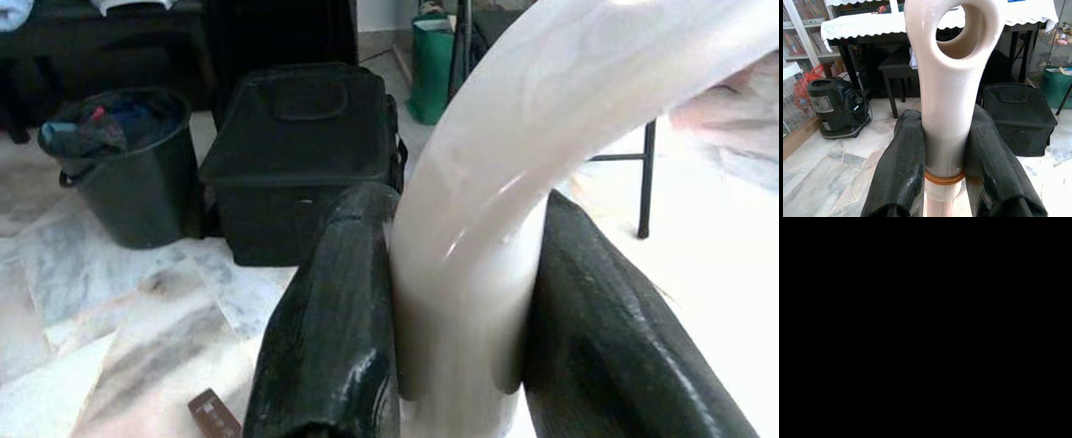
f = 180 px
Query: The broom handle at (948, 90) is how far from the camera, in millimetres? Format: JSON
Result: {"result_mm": 63}
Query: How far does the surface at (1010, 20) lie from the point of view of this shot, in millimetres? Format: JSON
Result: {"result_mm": 1051}
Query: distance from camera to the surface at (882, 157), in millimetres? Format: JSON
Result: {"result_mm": 74}
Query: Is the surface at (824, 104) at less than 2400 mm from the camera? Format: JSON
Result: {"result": true}
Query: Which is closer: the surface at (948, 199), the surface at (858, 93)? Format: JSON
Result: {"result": "surface at (948, 199)"}
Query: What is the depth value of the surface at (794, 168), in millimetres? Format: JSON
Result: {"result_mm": 1098}
